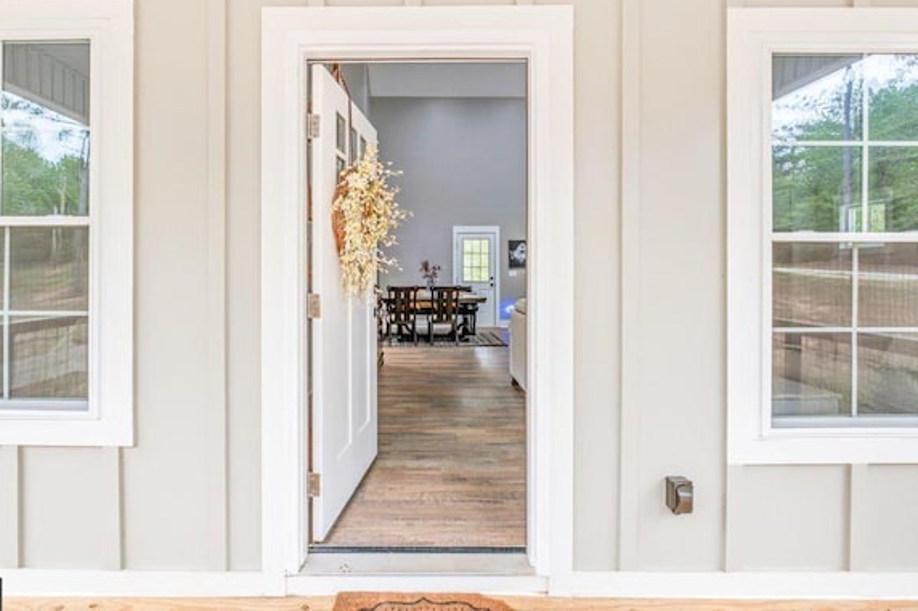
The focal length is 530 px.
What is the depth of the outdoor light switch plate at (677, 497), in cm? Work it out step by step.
Edge pixels: (679, 475), (679, 515)
Actual span ≈ 15.1 cm
Apparent span = 515 - 475 = 40 px
Distance = focal length * actual span / apparent span = 530 * 15.1 / 40 = 200.1 cm
